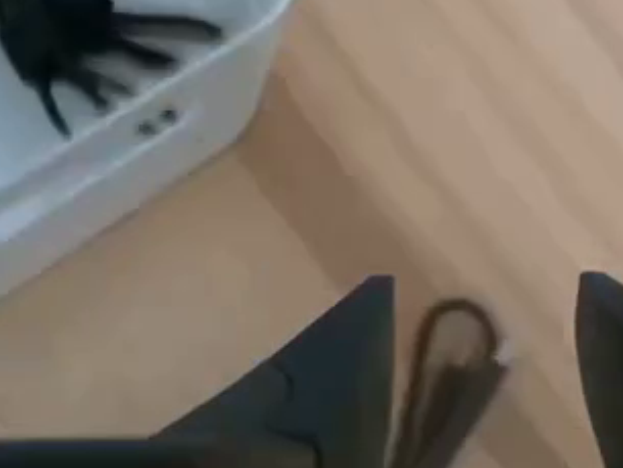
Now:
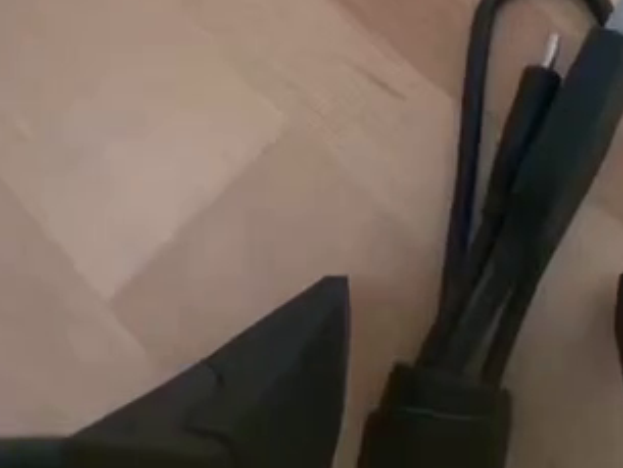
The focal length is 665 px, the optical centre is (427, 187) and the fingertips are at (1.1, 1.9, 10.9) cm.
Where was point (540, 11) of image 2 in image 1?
[460, 326]
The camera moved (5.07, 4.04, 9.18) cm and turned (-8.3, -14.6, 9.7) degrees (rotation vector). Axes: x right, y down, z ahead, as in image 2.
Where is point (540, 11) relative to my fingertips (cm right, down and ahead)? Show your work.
Same point in image 1: (460, 326)
Lens distortion: small
Without the rotation = (460, 326) rotated by (8.3, 14.6, -9.7) degrees = (649, 210)
Parallax in y = 210 - 11 = 199 px
Pixels from centre = 210 - 187 = 23 px
Depth = (focal length · move down - pixels from centre · move ahead) / parallax = (665 · 4.04 - 23 · 9.18) / 199 = (2686.6 - 211.14) / 199 = 2475.46 / 199 = 12.4 cm
Right of the camera = (x - centre x) · depth / focal length = (540 - 427) · 12.4 / 665 = 2.1 cm
Down from the camera = (y - centre y) · depth / focal length = (11 - 187) · 12.4 / 665 = -3.3 cm
Offset = (right, down, depth) - fingertips = (2.1, -3.3, 12.4) - (1.1, 1.9, 10.9) = (1.0, -5.2, 1.5) cm
Would closing now pinch that exact spot? no
